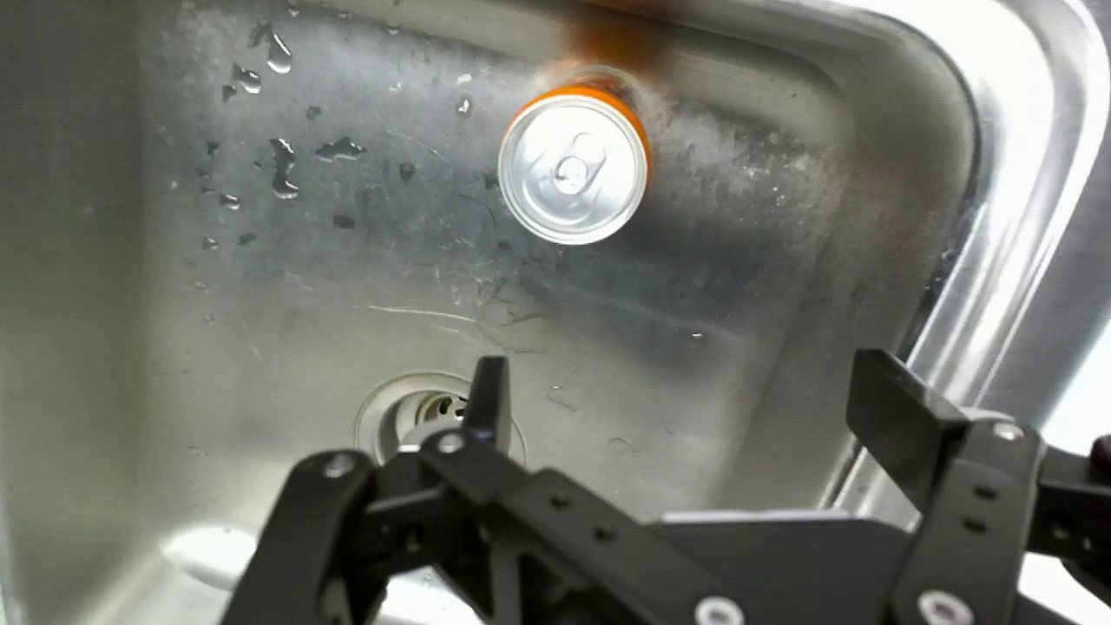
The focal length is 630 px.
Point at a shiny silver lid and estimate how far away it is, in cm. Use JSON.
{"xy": [573, 159], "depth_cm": 22.8}
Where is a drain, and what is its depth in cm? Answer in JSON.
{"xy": [414, 406], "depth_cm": 40.9}
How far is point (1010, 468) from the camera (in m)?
0.100
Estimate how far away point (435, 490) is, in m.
0.107
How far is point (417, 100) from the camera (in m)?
0.328
